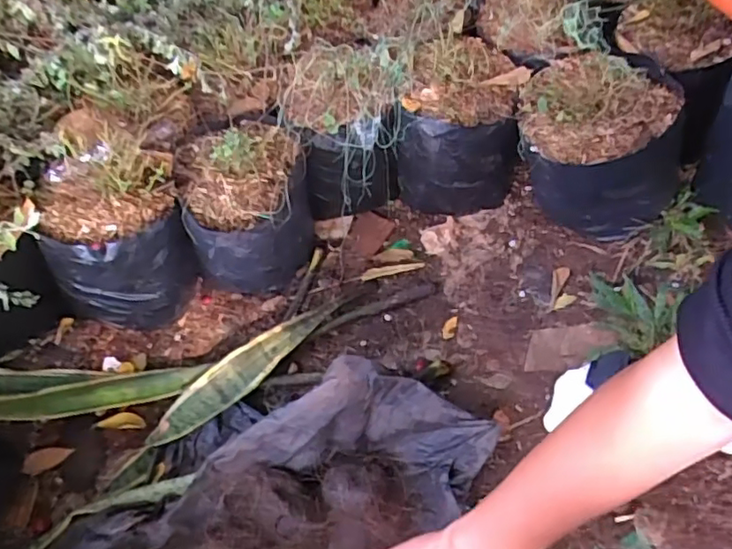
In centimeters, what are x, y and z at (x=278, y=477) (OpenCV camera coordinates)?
(-8.1, 18.5, 57.3)

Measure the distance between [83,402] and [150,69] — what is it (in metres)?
0.366

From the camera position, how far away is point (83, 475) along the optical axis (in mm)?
616

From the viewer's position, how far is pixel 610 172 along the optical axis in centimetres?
59.5

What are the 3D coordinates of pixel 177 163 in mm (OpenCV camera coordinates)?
(-207, -123, 654)

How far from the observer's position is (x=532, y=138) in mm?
618

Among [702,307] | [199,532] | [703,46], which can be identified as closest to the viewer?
[702,307]

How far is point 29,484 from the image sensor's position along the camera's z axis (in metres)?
0.607

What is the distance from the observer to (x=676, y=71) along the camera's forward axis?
0.624 metres

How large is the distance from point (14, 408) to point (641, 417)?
1.824 feet

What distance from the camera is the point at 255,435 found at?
57.5 cm

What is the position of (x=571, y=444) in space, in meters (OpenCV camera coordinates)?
(0.127, 0.104, 0.382)

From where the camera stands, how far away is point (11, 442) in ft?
2.004

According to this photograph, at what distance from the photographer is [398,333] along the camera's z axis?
27.67 inches

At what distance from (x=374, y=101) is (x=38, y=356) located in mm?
458

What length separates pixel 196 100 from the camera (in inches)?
27.69

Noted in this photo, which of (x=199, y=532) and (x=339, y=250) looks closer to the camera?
(x=199, y=532)

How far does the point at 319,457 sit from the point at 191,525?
5.03 inches

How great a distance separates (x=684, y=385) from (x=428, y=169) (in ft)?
1.312

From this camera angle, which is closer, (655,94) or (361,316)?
(655,94)

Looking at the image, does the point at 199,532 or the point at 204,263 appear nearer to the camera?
the point at 199,532

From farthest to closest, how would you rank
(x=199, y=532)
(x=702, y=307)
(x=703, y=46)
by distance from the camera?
(x=703, y=46) > (x=199, y=532) > (x=702, y=307)

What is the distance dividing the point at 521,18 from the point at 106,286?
1.725ft
